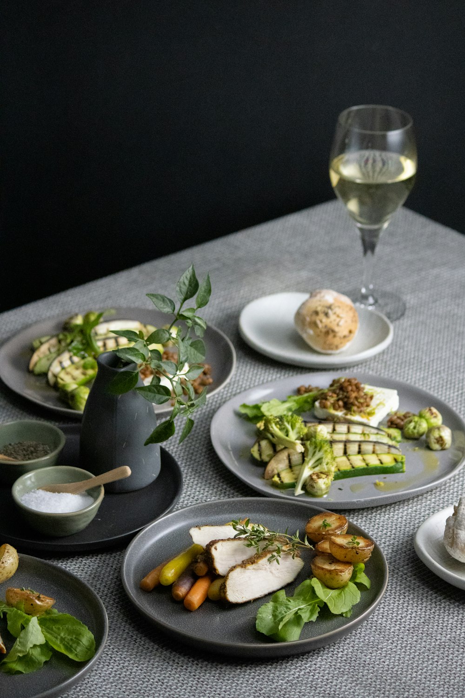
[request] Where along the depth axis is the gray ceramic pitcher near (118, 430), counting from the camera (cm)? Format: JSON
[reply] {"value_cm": 114}
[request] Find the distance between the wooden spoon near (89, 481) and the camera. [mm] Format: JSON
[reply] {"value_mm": 1100}
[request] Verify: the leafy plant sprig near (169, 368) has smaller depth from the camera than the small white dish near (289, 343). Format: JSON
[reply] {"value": true}
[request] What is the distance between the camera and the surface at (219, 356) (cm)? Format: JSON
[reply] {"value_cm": 140}
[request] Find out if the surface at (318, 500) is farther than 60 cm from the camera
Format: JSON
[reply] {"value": true}
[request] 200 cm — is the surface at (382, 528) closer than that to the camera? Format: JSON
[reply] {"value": true}
